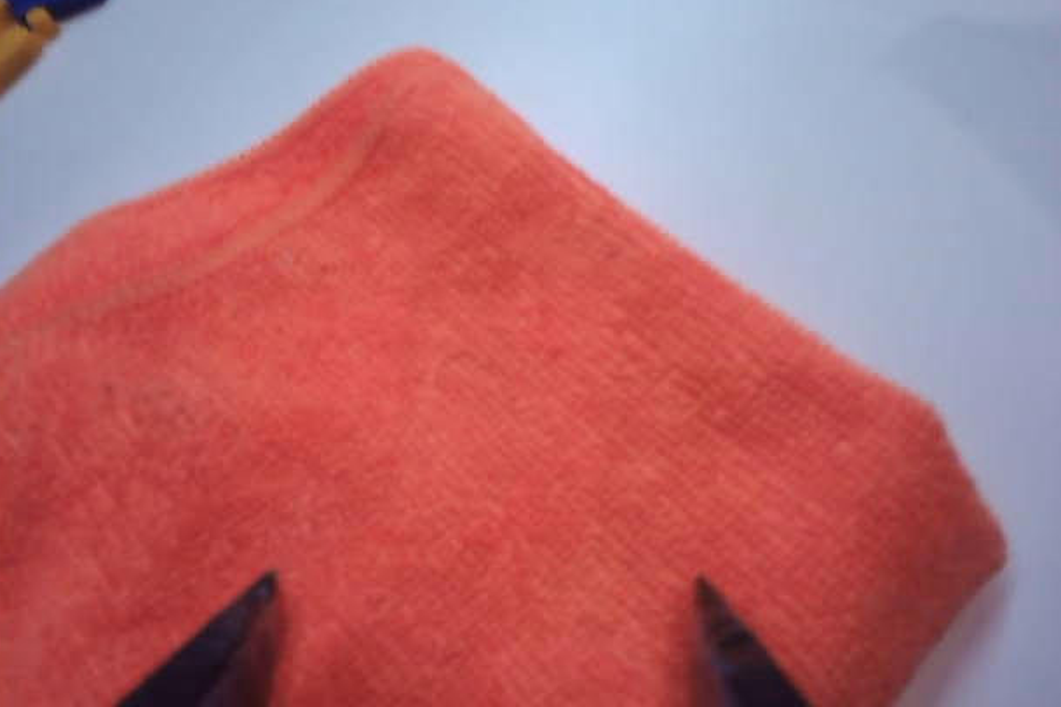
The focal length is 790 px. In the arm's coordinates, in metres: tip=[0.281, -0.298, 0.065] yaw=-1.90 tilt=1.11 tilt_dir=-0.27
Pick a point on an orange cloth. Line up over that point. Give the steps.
Orange cloth: at (382, 359)
Going straight down, the gripper lands at: (507, 641)
Gap right in the picture ≈ -0.027 m
Gap up in the picture ≈ 0.049 m
Picture right, in the arm's axes = (cos(yaw), sin(yaw)) = (cos(-1.90), sin(-1.90)) = (-0.323, -0.946)
Picture up, in the arm's axes = (-sin(yaw), cos(yaw)) = (0.946, -0.323)
Move = gap right * picture right + gap up * picture up = -0.027 * (-0.323, -0.946) + 0.049 * (0.946, -0.323) = (0.055, 0.010) m
Target = tip + move = (0.281, -0.298) + (0.055, 0.010) = (0.336, -0.288) m
Length of the move = sqrt(0.055^2 + 0.010^2) = 0.056 m
Already lined up (within 0.02 m)? 0.056 >= 0.02, so no
